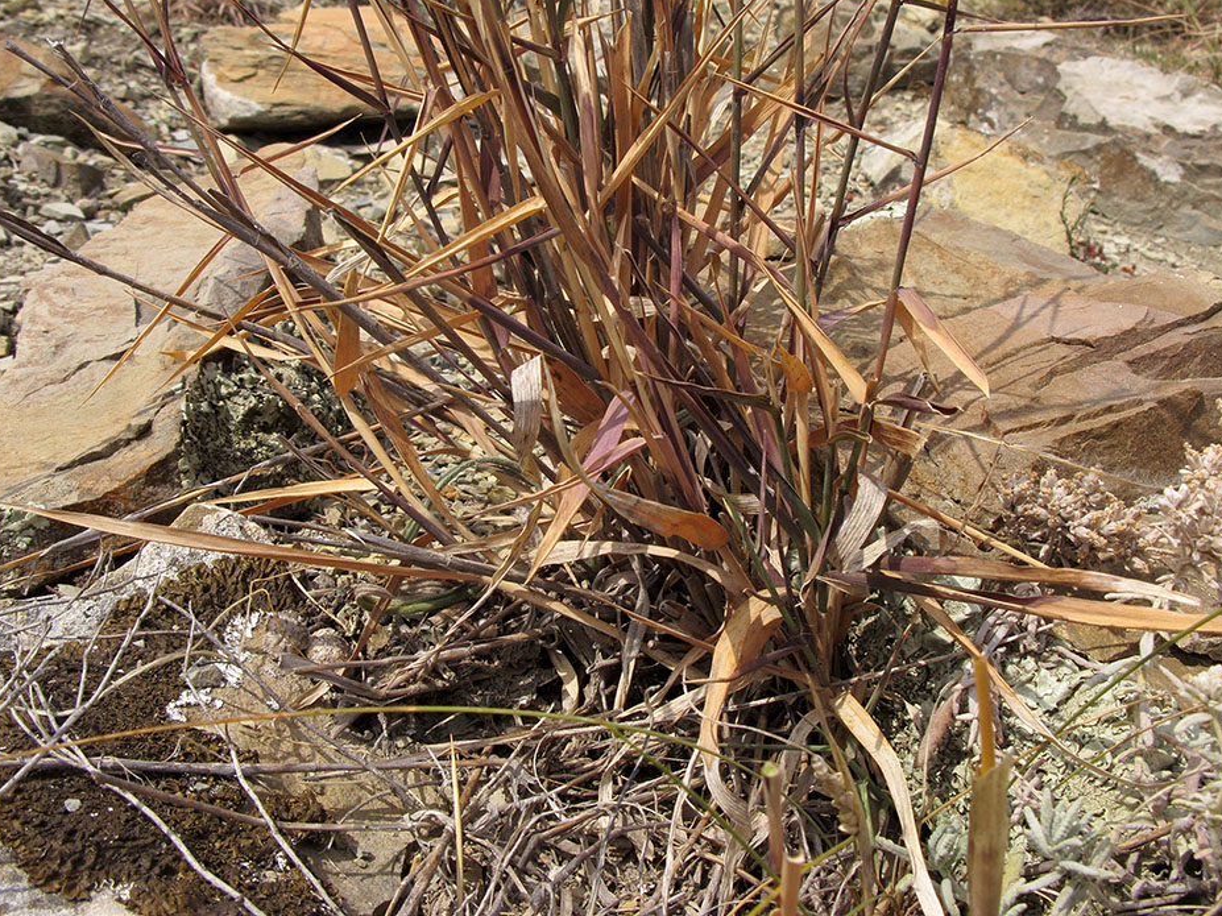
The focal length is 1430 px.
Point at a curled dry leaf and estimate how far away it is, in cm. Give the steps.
Position in the image: (936, 336)
Endpoints: (899, 287), (990, 394)
Size in the image = √((990 - 899)² + (394 - 287)²) = 140 px
Actual size ≈ 5.6 cm
Distance from the camera = focal length · actual size / size in the image = 1430 · 5.6 / 140 = 57.2 cm
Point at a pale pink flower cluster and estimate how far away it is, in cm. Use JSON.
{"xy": [1197, 508], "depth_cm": 58.7}
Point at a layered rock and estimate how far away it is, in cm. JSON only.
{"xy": [86, 381], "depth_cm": 82.8}
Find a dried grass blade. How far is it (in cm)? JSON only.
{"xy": [1090, 612], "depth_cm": 53.0}
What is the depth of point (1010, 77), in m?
1.23
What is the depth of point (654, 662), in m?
0.65
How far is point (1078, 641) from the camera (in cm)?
62.6
